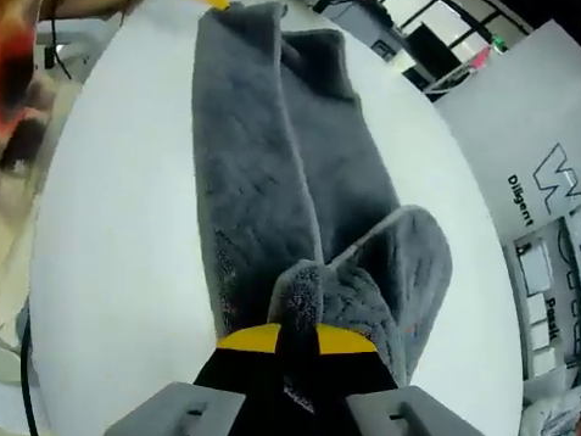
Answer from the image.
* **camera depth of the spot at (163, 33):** 200 millimetres.
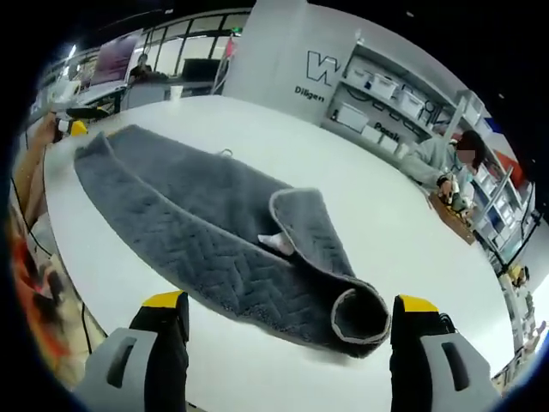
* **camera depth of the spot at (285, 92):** 2316 millimetres.
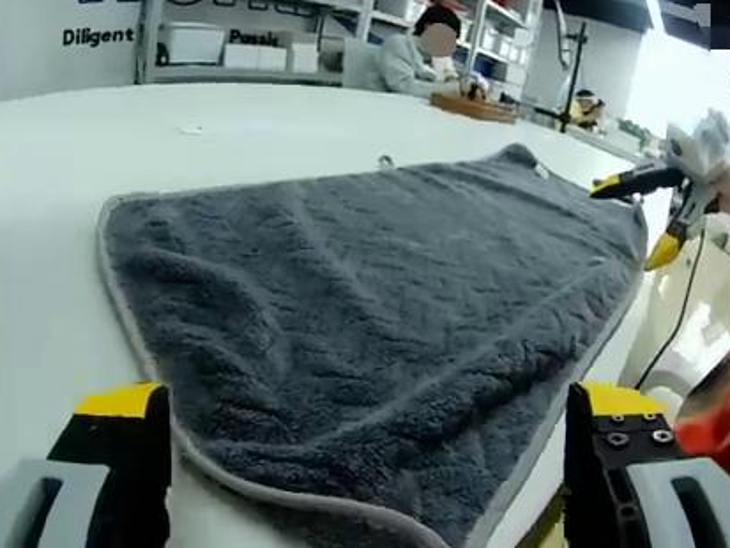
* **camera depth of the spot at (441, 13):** 1612 millimetres.
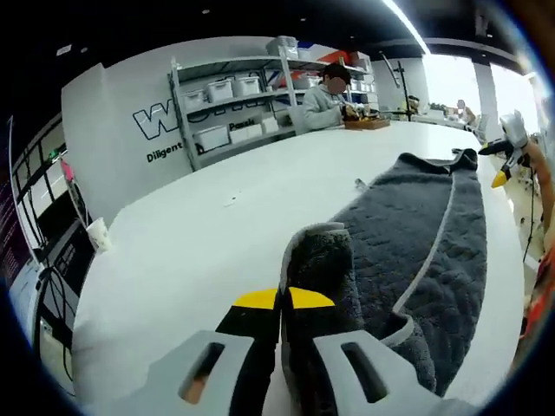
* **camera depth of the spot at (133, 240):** 366 millimetres.
